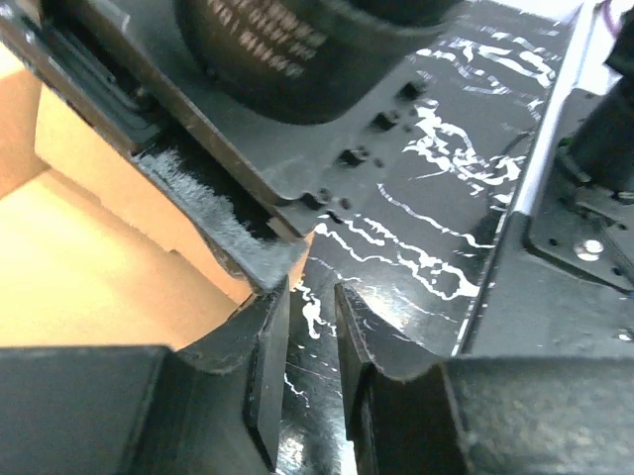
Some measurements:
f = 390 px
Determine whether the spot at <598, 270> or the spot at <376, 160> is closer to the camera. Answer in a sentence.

Comparing the spot at <598, 270> and the spot at <376, 160>, the smaller distance from the camera belongs to the spot at <376, 160>.

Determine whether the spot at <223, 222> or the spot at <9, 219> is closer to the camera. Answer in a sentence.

Comparing the spot at <223, 222> and the spot at <9, 219>, the smaller distance from the camera belongs to the spot at <223, 222>.

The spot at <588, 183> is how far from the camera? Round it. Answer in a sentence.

The spot at <588, 183> lies at roughly 27 centimeters from the camera.

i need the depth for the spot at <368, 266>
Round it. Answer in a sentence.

The spot at <368, 266> appears at a camera distance of 23 centimeters.

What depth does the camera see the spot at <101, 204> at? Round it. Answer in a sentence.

The range from the camera to the spot at <101, 204> is 24 centimeters.

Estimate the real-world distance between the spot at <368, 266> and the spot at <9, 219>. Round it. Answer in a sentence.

In the real scene, the spot at <368, 266> and the spot at <9, 219> are separated by 22 centimeters, point to point.

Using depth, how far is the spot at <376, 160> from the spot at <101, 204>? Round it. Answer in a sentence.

The spot at <101, 204> lies at a distance from the spot at <376, 160> of about 20 centimeters.

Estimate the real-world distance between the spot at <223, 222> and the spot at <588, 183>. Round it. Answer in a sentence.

In the real scene, the spot at <223, 222> and the spot at <588, 183> are separated by 27 centimeters, point to point.

